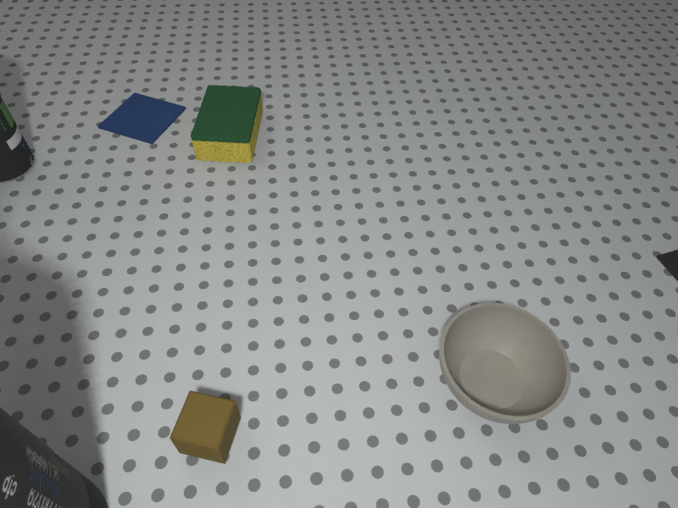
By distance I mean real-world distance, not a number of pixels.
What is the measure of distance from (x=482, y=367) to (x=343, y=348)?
11.0 centimetres

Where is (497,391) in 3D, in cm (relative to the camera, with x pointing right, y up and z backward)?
(12.0, -10.4, -38.9)

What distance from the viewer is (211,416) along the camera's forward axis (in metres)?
0.34

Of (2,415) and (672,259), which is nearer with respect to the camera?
(2,415)

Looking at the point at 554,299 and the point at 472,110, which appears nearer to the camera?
the point at 554,299

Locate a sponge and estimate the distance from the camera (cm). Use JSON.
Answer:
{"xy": [228, 124], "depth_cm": 53.1}

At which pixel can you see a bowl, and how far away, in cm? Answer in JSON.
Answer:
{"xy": [503, 363], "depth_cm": 40.4}

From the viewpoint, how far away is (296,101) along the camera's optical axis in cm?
61.5

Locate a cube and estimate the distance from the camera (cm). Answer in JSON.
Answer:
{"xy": [206, 427], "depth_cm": 33.5}

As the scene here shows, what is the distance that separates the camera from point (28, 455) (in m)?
0.24

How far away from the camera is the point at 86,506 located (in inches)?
11.50

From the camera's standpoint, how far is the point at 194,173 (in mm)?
531

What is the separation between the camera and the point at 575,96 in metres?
0.64

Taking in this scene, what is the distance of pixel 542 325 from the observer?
1.265ft

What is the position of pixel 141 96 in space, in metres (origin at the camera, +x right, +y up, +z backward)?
(-0.232, 0.186, -0.605)

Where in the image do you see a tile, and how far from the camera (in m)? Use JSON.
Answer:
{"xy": [142, 118], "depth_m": 0.579}

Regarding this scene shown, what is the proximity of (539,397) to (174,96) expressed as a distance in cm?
50.8

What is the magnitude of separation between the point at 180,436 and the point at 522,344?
26.0 centimetres

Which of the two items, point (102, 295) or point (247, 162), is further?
point (247, 162)

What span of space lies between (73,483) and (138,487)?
6.7cm

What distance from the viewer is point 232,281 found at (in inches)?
17.65
